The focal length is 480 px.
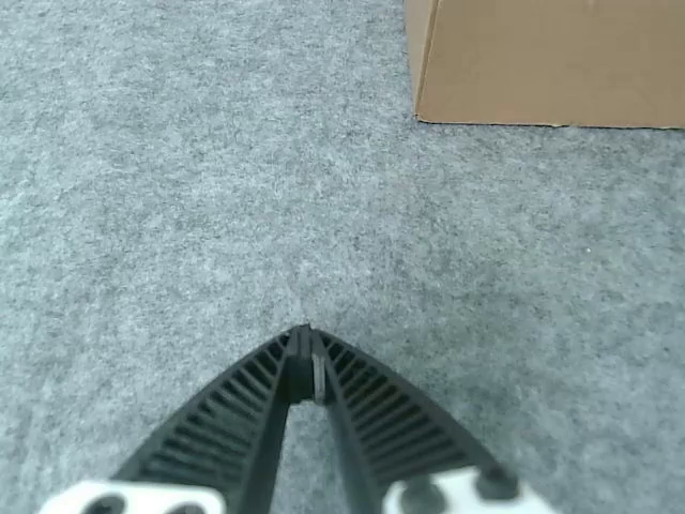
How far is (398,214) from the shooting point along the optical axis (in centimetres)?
20.9

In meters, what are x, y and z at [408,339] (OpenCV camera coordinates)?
(0.025, 0.031, 0.180)

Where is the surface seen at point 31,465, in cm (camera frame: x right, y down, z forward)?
(-10.1, 6.8, 15.8)

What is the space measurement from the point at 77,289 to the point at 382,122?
154 mm

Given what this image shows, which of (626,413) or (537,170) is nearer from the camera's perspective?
(626,413)

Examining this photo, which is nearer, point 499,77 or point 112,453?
point 112,453

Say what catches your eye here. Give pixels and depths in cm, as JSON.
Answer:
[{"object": "cardboard box", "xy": [546, 65], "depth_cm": 20.6}]

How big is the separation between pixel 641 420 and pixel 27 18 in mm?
368

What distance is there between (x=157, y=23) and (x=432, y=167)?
0.184m

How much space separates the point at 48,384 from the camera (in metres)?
0.171

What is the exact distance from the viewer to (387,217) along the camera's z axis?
0.208 meters

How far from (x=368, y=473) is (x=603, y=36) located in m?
0.195

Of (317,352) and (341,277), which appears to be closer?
(317,352)

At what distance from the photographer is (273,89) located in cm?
25.0

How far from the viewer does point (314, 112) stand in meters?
0.241

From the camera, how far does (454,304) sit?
0.187 metres

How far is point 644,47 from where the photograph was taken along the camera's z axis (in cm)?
19.6

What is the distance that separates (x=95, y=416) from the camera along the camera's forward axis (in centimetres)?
16.6
